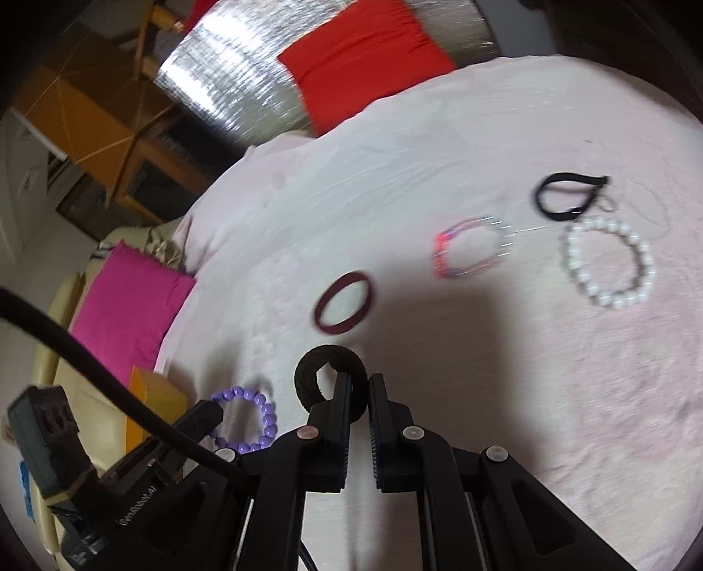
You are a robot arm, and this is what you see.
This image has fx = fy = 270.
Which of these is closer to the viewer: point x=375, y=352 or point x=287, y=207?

Point x=375, y=352

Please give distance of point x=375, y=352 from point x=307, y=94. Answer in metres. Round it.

0.74 m

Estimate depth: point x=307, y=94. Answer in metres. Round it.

0.56 m

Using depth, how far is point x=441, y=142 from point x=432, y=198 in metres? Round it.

0.09 m

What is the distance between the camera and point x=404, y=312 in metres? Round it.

0.17 m

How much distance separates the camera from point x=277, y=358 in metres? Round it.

0.23 m

